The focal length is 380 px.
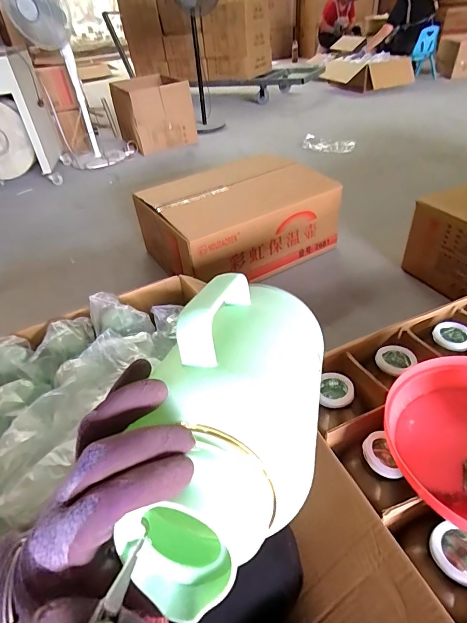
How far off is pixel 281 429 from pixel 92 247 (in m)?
1.851

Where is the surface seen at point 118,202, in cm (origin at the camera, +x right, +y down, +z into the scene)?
(-57.5, -54.4, 190.9)

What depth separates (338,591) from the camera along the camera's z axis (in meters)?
0.432

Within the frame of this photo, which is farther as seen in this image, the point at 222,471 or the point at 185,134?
the point at 185,134

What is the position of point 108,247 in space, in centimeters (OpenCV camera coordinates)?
(-61.5, -31.3, 188.2)

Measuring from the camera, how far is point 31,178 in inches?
83.68

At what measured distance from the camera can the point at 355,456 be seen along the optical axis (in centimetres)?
52.4

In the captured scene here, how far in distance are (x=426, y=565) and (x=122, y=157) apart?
252.7cm

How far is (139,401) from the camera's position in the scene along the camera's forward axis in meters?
0.206

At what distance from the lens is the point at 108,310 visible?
37.02 inches

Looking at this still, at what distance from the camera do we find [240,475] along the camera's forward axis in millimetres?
197

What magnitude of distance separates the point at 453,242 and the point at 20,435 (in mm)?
1305

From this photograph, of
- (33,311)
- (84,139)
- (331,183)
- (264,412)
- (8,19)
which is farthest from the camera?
(84,139)

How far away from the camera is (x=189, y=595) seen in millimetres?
198

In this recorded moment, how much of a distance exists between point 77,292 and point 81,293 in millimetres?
19

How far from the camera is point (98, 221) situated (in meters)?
1.931

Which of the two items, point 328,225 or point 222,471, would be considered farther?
point 328,225

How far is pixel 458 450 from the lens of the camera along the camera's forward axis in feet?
1.548

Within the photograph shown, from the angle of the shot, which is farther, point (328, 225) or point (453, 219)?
point (328, 225)

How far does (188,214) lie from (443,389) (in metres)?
1.054

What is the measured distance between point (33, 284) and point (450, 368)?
1715 mm

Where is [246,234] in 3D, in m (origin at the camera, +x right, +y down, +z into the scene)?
(0.047, -0.271, 1.354)

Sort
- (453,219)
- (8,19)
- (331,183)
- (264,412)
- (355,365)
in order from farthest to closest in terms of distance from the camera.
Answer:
(8,19)
(331,183)
(453,219)
(355,365)
(264,412)
